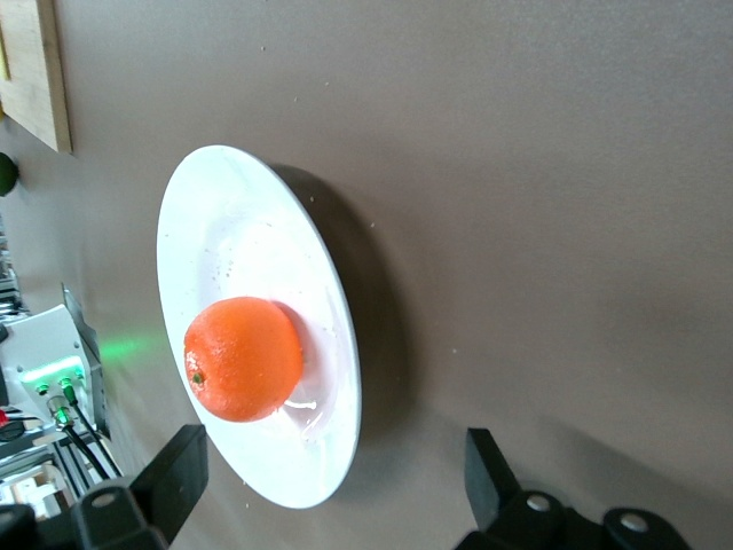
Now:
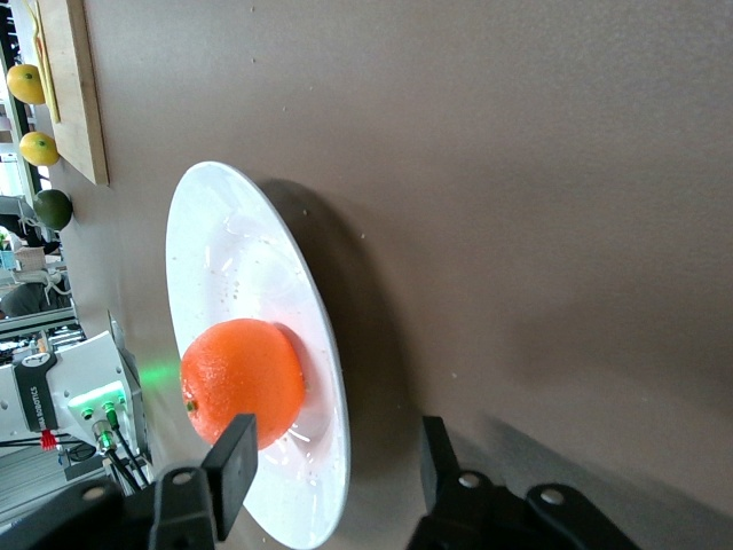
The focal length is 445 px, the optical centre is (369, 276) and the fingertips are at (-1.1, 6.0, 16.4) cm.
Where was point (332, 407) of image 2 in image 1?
[332, 380]
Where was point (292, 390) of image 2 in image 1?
[293, 363]
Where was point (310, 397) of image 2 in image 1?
[308, 370]
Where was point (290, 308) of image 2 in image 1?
[290, 288]
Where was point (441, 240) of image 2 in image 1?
[451, 233]
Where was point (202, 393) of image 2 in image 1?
[211, 366]
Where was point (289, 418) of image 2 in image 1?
[290, 390]
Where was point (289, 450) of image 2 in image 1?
[283, 421]
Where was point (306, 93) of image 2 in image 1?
[321, 87]
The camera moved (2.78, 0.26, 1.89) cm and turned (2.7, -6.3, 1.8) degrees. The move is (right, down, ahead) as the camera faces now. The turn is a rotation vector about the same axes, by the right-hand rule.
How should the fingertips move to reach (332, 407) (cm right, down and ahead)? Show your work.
Same point in image 1: (332, 380)
Lens distortion: small
With the camera's turn undone = (332, 380) rotated by (-2.7, 6.3, -1.8) degrees = (385, 402)
Parallax in x = 385 − 332 = 53 px
Pixels from centre = 385 − 369 = 16 px
Depth = (focal length × move right − pixels from centre × move ahead) ÷ parallax = (445 × 2.78 − 16 × 1.89) ÷ 53 = (1237.1 − 30.24) ÷ 53 = 1206.86 ÷ 53 = 22.8 cm
Right of the camera = (x − centre x) × depth ÷ focal length = (332 − 369) × 22.8 ÷ 445 = -1.9 cm
Down from the camera = (y − centre y) × depth ÷ focal length = (407 − 276) × 22.8 ÷ 445 = 6.7 cm
Offset = (right, down, depth) − fingertips = (-1.9, 6.7, 22.8) − (-1.1, 6.0, 16.4) = (-0.8, 0.7, 6.4) cm
Between the fingers? no
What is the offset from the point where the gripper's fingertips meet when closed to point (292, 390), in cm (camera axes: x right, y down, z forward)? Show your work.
Same point in image 1: (293, 363)
Lens distortion: small
With the camera's turn undone = (293, 363) rotated by (-2.7, 6.3, -1.8) degrees = (345, 385)
Parallax in x = 345 − 292 = 53 px
Pixels from centre = 345 − 369 = -24 px
Depth = (focal length × move right − pixels from centre × move ahead) ÷ parallax = (445 × 2.78 − (-24) × 1.89) ÷ 53 = (1237.1 − (-45.36)) ÷ 53 = 1282.46 ÷ 53 = 24.2 cm
Right of the camera = (x − centre x) × depth ÷ focal length = (292 − 369) × 24.2 ÷ 445 = -4.2 cm
Down from the camera = (y − centre y) × depth ÷ focal length = (390 − 276) × 24.2 ÷ 445 = 6.2 cm
Offset = (right, down, depth) − fingertips = (-4.2, 6.2, 24.2) − (-1.1, 6.0, 16.4) = (-3.1, 0.2, 7.8) cm
Between the fingers? no
